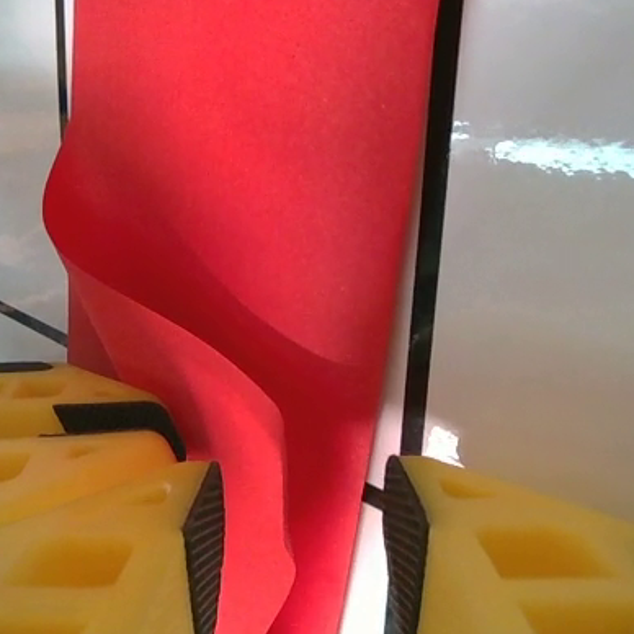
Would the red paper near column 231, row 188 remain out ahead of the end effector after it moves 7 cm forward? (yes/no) No
